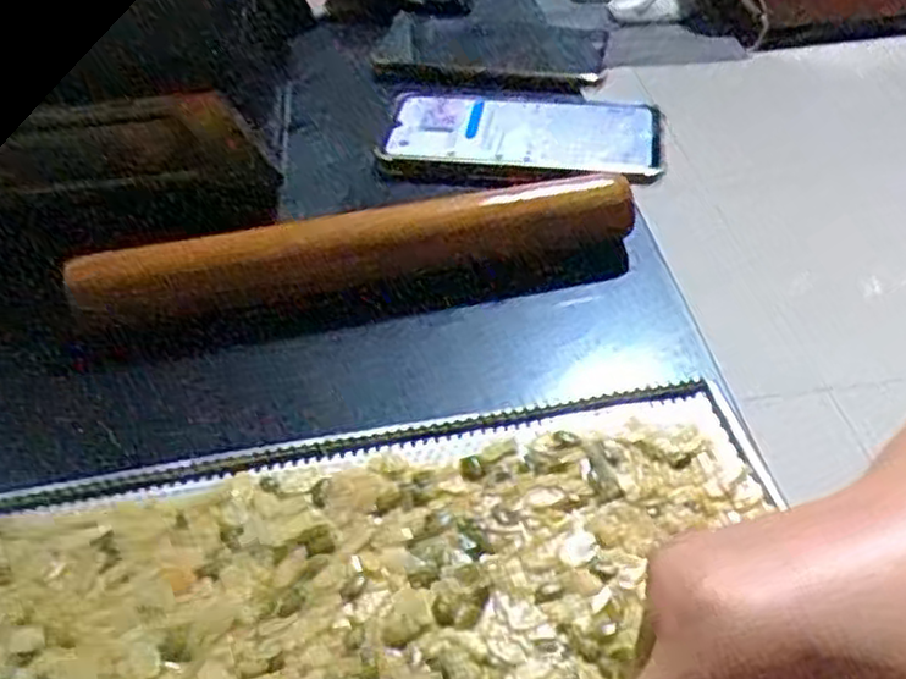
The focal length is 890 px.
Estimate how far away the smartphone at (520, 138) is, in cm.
53.5
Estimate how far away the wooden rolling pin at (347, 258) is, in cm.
43.5
